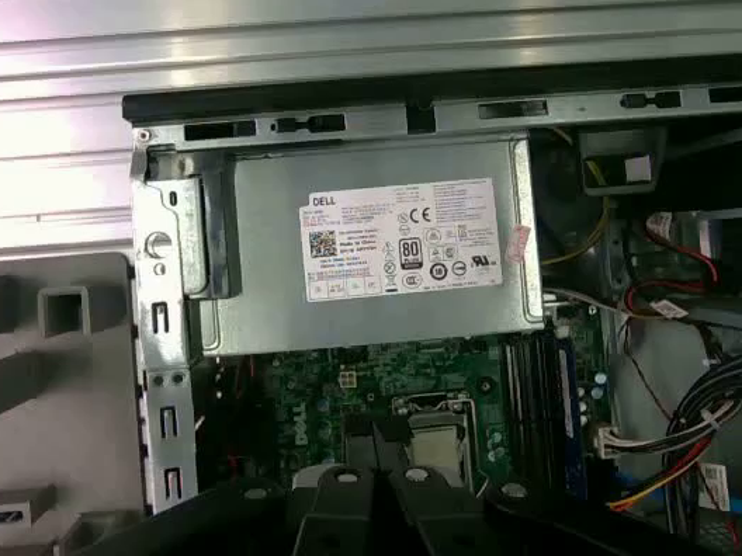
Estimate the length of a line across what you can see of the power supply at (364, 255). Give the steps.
Real span ≈ 7.8 cm
Opposite edges: (355, 143), (372, 342)
Apparent span = √((372 - 355)² + (342 - 143)²) = 200 px
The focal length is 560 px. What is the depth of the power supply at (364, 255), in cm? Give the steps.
Distance = focal length · real span / apparent span = 560 · 7.8 / 200 = 21.8 cm
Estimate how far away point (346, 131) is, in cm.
21.2
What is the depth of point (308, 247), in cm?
21.9
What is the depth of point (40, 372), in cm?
36.2
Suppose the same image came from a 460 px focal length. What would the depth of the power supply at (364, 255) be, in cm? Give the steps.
Distance = focal length · real span / apparent span = 460 · 7.8 / 200 = 17.9 cm
